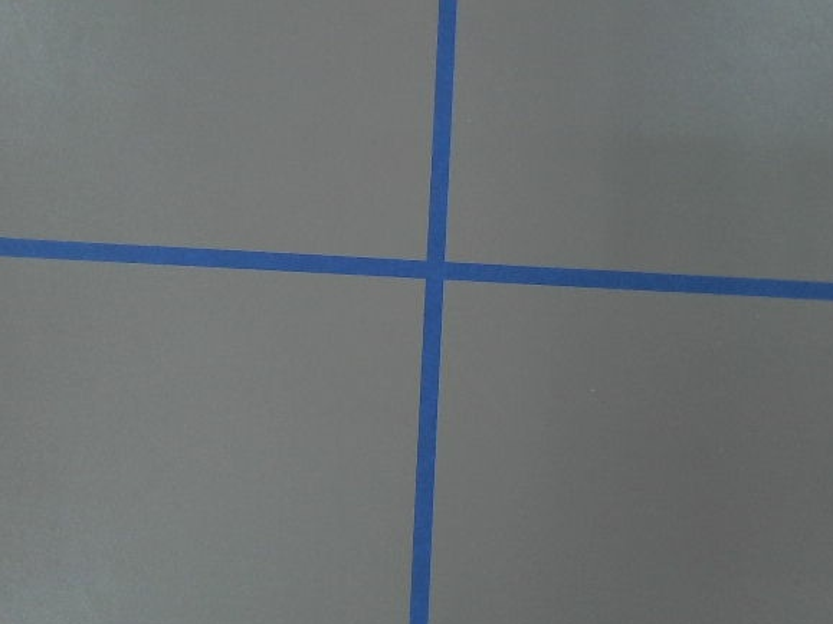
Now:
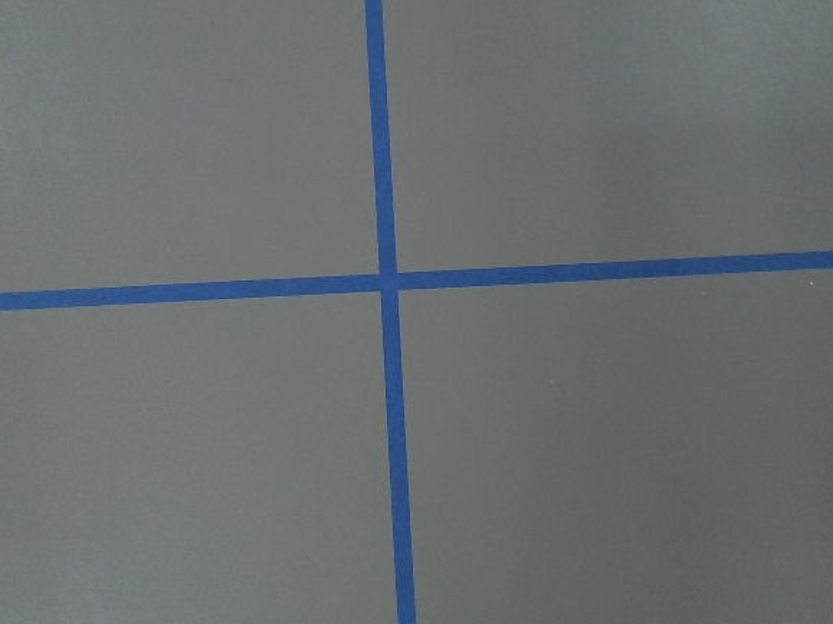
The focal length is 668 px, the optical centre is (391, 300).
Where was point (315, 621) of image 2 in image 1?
[325, 609]
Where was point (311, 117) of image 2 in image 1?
[373, 91]
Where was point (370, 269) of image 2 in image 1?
[417, 255]
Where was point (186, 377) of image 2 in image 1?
[217, 346]
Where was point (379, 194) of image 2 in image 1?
[434, 179]
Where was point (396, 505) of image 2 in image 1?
[419, 499]
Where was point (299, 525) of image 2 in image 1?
[319, 509]
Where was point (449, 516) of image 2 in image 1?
[472, 516]
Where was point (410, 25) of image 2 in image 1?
[485, 5]
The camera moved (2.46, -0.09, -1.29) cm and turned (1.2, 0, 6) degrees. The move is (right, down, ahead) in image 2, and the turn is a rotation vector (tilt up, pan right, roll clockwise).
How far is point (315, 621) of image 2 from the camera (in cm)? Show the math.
Match in image 1: (325, 609)
Lens distortion: small
Corrected for the turn = (325, 609) rotated by (-1.2, 0, -6) degrees = (358, 631)
Shift in x = 358 − 315 = 43 px
Pixels from centre = 358 − 391 = -33 px
Depth = (focal length × move right − pixels from centre × move ahead) ÷ shift = (668 × 2.46 − (-33) × (-1.29)) ÷ 43 = (1643.28 − 42.57) ÷ 43 = 1600.71 ÷ 43 = 37.2 cm
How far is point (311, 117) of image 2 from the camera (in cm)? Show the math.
Match in image 1: (373, 91)
Lens distortion: small
Corrected for the turn = (373, 91) rotated by (-1.2, 0, -6) degrees = (352, 109)
Shift in x = 352 − 311 = 41 px
Pixels from centre = 352 − 391 = -39 px
Depth = (focal length × move right − pixels from centre × move ahead) ÷ shift = (668 × 2.46 − (-39) × (-1.29)) ÷ 41 = (1643.28 − 50.31) ÷ 41 = 1592.97 ÷ 41 = 38.9 cm
